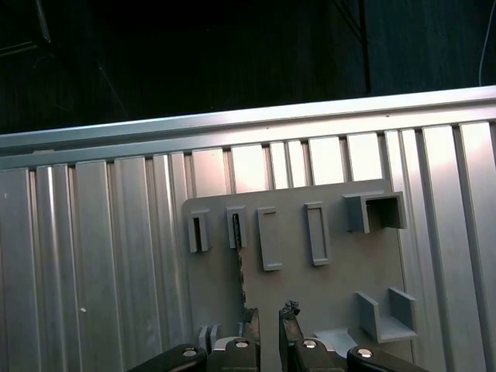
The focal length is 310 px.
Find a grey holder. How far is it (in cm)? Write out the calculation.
Location: (395, 327)
Opposite edges: (358, 319), (414, 311)
Apparent span = √((414 − 358)² + (319 − 311)²) = 57 px
Physical span ≈ 5.0 cm
Distance from the camera = focal length × physical span / apparent span = 310 × 5.0 / 57 = 27.2 cm
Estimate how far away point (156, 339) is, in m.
0.300
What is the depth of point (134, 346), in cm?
29.9
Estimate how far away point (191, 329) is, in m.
0.300
